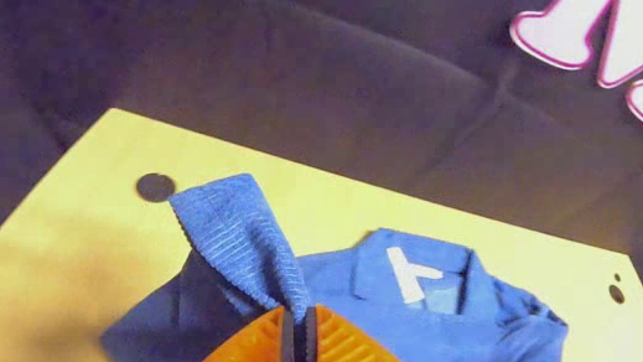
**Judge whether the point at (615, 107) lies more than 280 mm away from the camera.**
yes

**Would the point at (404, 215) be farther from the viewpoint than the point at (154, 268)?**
yes

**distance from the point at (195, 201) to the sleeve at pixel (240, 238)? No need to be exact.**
29 mm

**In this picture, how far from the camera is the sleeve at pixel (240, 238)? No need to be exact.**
166 mm

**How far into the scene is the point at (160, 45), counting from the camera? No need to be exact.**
461 mm

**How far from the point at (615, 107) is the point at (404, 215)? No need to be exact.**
366 mm

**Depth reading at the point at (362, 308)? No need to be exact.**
412 mm

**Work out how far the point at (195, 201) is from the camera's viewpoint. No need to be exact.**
171 mm

